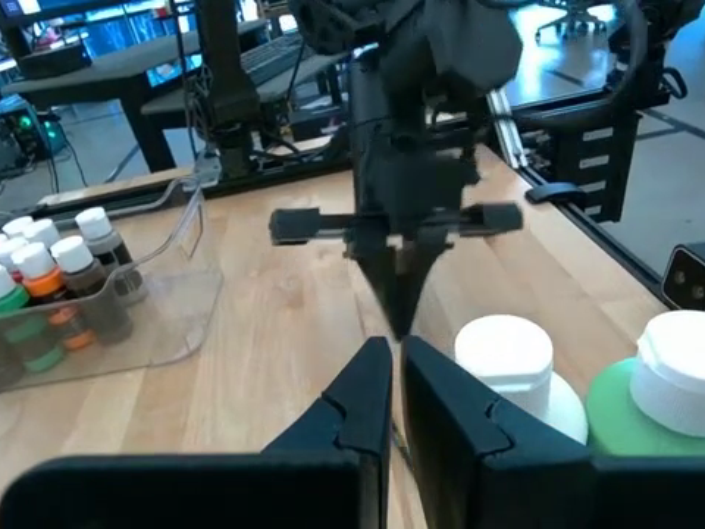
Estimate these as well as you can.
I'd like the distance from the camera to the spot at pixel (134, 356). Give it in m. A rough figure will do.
0.40
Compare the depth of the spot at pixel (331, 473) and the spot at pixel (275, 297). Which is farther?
spot at pixel (275, 297)
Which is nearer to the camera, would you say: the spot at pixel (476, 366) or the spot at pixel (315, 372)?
spot at pixel (476, 366)
